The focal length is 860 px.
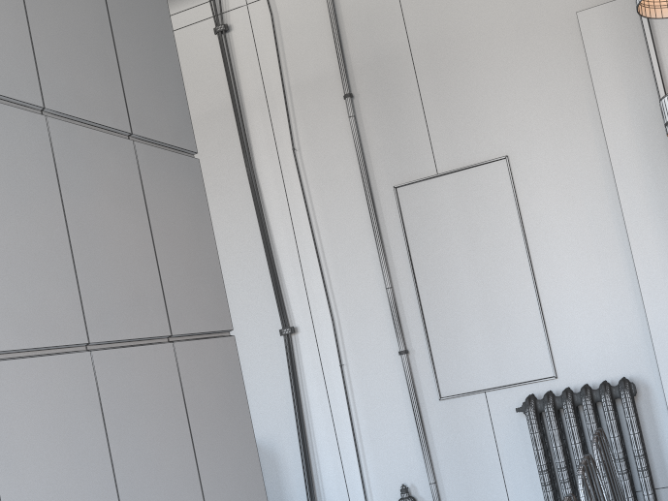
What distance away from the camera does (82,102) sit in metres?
3.25

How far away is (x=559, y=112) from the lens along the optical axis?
495 cm

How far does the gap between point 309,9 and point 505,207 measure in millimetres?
1801

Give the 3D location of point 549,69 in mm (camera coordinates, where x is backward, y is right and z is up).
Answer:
(-4981, 1250, 1051)

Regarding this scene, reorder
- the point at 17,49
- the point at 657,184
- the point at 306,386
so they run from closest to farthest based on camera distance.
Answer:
the point at 17,49
the point at 657,184
the point at 306,386

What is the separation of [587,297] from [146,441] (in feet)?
9.13

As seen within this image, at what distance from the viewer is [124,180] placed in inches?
133

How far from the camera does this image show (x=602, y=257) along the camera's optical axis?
482 cm

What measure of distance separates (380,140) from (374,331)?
1.18 m

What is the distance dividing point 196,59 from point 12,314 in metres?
3.52

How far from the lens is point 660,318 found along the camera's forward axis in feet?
14.9

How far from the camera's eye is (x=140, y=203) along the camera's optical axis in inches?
135

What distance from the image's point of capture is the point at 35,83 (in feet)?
9.91

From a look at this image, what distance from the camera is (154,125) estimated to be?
368 cm

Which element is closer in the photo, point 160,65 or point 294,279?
point 160,65

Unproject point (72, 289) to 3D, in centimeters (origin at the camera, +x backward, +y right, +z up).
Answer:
(-292, -87, -13)

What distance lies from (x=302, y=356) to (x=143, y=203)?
2.25 metres

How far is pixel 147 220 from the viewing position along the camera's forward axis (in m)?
3.45

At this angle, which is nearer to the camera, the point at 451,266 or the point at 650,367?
the point at 650,367

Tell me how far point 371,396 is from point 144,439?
7.88ft

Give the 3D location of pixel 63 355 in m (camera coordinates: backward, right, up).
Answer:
(-2.80, -0.86, -0.34)

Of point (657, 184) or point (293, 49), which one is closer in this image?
point (657, 184)

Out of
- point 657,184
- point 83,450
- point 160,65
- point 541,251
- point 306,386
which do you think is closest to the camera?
point 83,450
